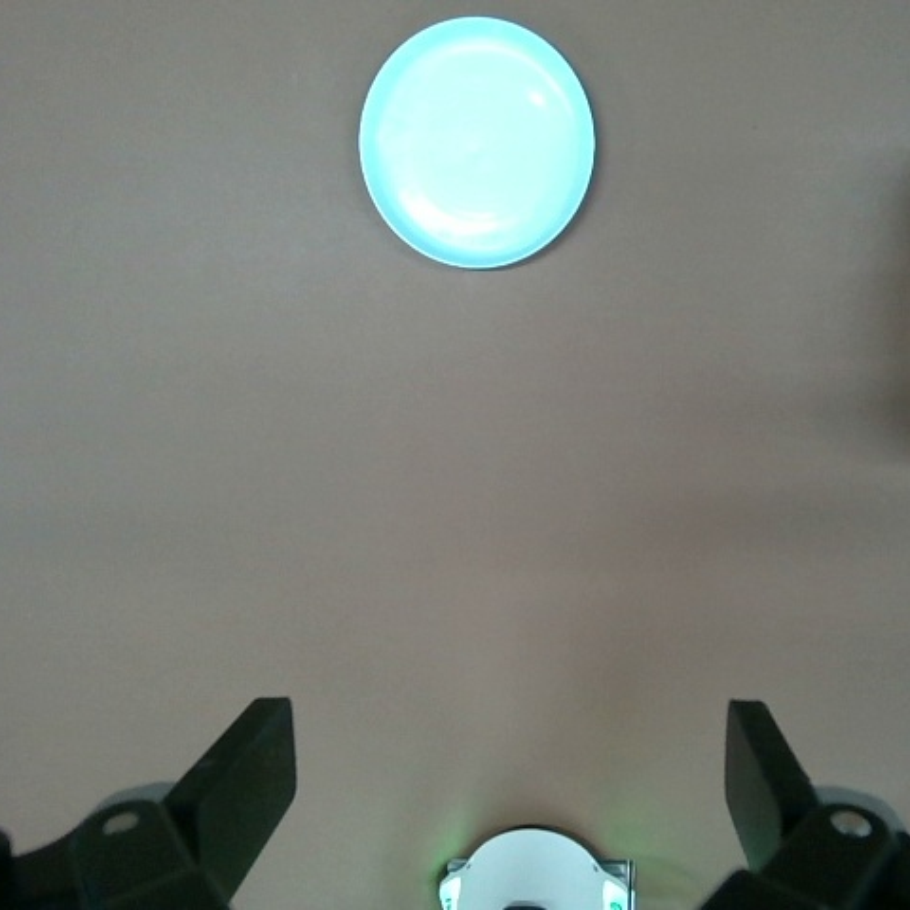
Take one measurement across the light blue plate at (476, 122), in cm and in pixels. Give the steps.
True size: about 18.5 cm
Opposite edges: (359, 143), (594, 143)
Size in the image = 594 - 359 = 235 px
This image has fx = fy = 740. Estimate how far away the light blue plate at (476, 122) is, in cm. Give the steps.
Distance from the camera = focal length * true size / size in the image = 740 * 18.5 / 235 = 58.3 cm
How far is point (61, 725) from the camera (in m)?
0.722
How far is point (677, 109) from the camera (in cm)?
57.7
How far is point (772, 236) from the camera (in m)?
0.595
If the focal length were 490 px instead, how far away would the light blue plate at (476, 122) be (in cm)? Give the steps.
Distance from the camera = focal length * true size / size in the image = 490 * 18.5 / 235 = 38.6 cm
